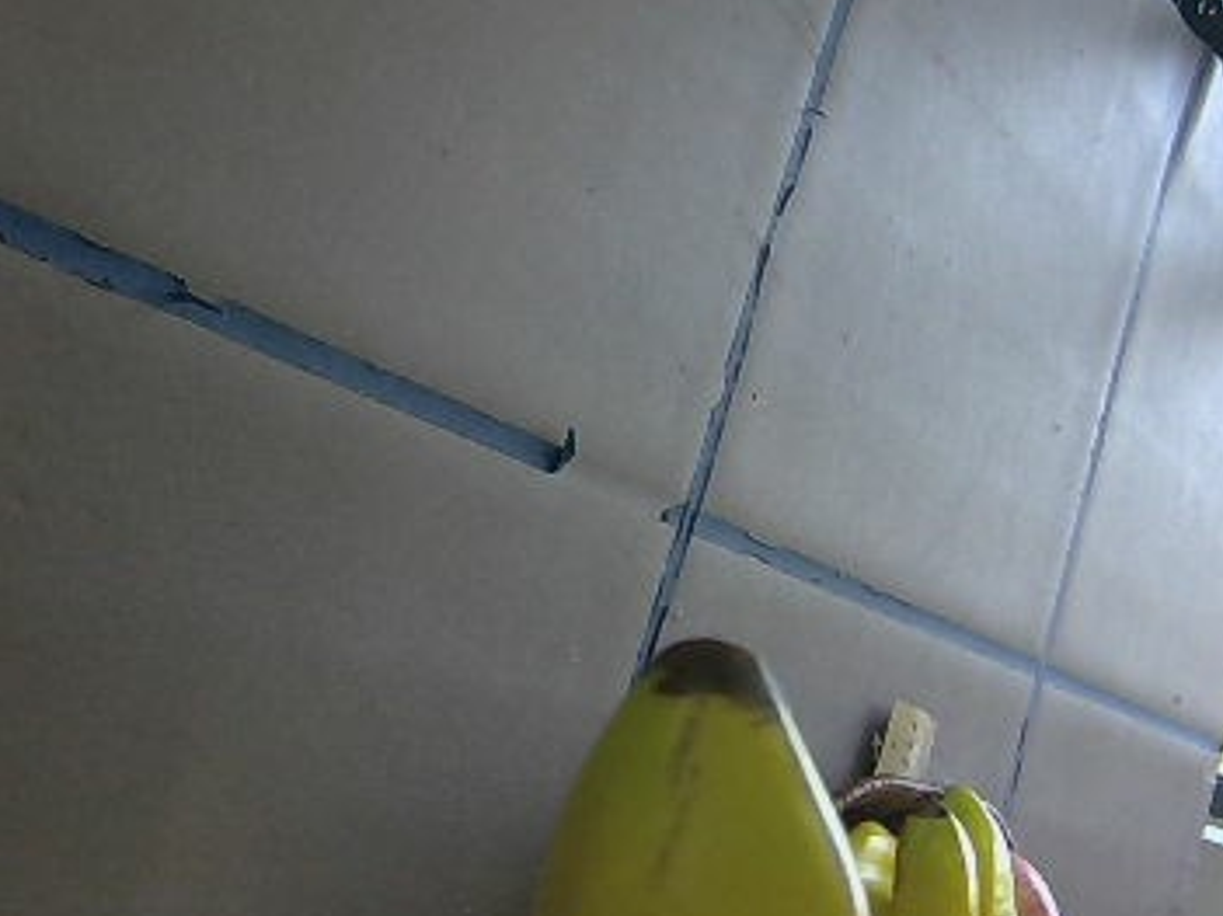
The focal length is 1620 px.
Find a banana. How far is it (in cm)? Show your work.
Pixel: (702, 914)
Edges: (548, 860), (848, 860)
Size in pixels = 848 - 548 = 300 px
True size: about 3.3 cm
Depth = focal length * true size / size in pixels = 1620 * 3.3 / 300 = 17.8 cm
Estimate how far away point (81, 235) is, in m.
0.410
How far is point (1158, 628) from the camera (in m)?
1.082
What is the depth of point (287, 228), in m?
0.461
